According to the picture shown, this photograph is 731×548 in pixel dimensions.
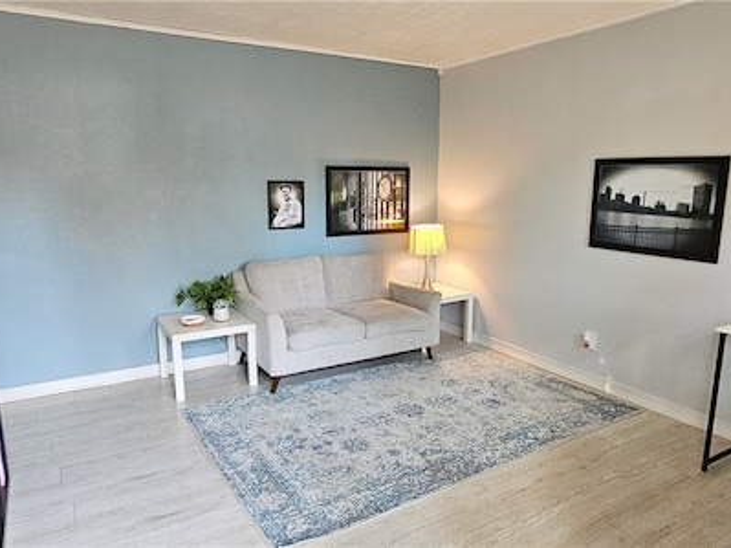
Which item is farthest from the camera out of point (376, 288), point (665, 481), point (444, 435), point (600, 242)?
point (376, 288)

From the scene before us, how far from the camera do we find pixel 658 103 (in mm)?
3170

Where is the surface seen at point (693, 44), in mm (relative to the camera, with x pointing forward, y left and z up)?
(2968, -1840, 1283)

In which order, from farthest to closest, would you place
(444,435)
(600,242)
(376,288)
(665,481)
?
(376,288), (600,242), (444,435), (665,481)

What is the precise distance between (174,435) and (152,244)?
142 cm

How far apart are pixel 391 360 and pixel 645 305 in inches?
74.2

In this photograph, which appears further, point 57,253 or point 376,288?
point 376,288

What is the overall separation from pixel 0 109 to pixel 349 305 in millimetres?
2627

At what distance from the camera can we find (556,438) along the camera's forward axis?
2.99 m

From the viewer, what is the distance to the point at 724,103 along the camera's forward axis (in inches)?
112

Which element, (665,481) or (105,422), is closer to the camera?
(665,481)

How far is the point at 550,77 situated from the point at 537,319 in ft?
5.82

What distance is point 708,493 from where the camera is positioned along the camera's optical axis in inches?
97.0

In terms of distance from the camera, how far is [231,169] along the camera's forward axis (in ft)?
13.3

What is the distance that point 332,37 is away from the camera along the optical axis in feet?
12.6

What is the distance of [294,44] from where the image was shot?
407 cm

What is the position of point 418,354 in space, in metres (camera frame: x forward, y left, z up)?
(4.41, -0.44, -0.66)

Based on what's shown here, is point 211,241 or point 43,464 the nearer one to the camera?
point 43,464

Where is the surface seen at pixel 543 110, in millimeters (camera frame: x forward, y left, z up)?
(3864, -1288, 1179)

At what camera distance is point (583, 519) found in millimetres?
2299

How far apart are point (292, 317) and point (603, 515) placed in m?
2.39

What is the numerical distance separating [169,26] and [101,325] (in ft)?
6.79

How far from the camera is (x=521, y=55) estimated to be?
157 inches
